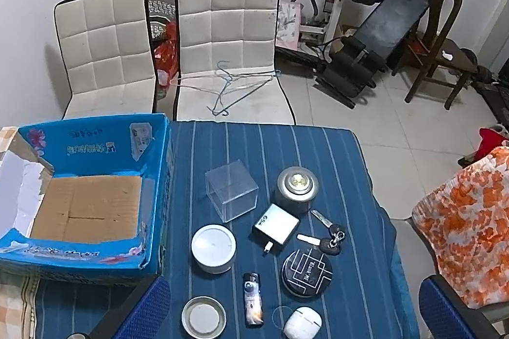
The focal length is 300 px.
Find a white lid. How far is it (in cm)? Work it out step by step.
Location: (214, 241)
Edges: (191, 245), (235, 245)
Apparent span = 235 - 191 = 44 px
True span ~ 6.9 cm
Distance = focal length * true span / apparent span = 300 * 6.9 / 44 = 47.0 cm
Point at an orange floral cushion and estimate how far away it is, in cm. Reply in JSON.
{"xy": [497, 229], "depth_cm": 63.9}
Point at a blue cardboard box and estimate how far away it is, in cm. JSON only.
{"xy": [90, 155], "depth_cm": 47.2}
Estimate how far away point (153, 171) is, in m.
0.47
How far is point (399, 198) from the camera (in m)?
1.51
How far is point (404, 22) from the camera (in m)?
1.60
